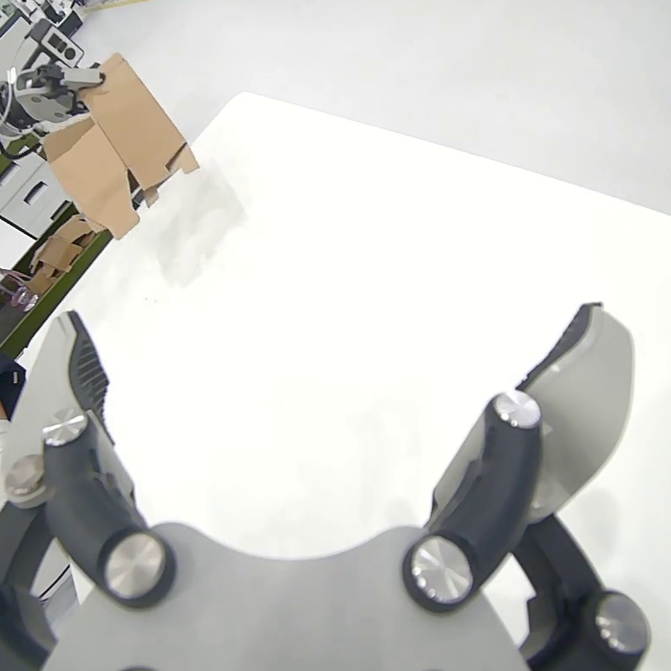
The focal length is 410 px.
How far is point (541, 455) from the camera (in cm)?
7.1
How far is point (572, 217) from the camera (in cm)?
31.8
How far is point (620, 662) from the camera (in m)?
0.053
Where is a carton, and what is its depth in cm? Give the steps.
Pixel: (123, 149)
Edges: (67, 193), (159, 107)
Size in pixels = sqrt((159 - 67)^2 + (193 - 107)^2) = 126 px
Actual size ≈ 15.4 cm
Depth = focal length * actual size / size in pixels = 410 * 15.4 / 126 = 50.1 cm
